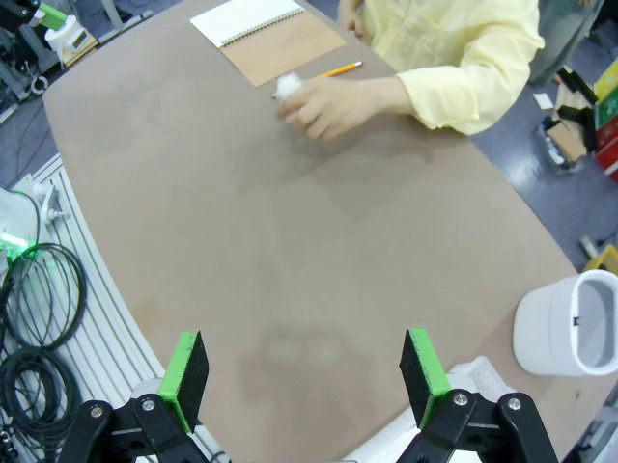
camera depth of point x=509, y=112: 170.3 cm
point x=406, y=118 z-depth: 55.0 cm
spatial distance point x=509, y=112 to point x=44, y=139: 267.0 cm
dist point x=583, y=426 to point x=406, y=118: 62.2 cm
sensor-to-point x=583, y=426 distance: 39.6 cm
shallower of point x=424, y=45 and point x=504, y=392: point x=504, y=392
point x=44, y=139-point x=257, y=33 closer to camera: point x=257, y=33
